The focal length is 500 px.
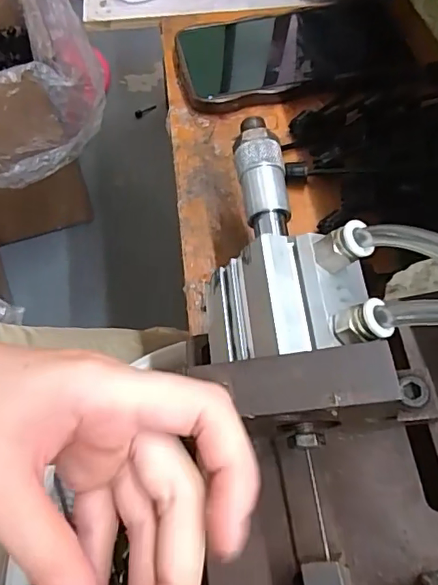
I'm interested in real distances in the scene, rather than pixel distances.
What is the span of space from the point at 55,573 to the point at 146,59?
131.9cm

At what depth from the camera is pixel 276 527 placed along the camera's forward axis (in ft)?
0.76

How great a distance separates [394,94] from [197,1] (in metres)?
0.18

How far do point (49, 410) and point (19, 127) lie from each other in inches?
30.22

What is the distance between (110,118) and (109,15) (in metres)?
0.92

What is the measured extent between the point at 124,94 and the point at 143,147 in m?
0.17

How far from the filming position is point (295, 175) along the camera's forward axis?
0.32 metres

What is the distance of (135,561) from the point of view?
181mm

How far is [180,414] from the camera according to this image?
0.541 feet

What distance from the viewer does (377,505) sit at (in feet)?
0.74

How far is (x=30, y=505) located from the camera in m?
0.16

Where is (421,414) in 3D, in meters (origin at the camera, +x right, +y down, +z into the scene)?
(0.077, 0.046, 0.214)

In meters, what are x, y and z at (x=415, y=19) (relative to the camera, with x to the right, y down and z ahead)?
(0.156, -0.223, 0.408)

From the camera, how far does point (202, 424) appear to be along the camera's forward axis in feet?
0.54

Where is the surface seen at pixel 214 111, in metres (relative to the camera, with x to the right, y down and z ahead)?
(-0.005, -0.129, 0.347)

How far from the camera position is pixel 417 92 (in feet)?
1.16

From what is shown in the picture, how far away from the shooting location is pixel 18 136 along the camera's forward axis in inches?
31.87
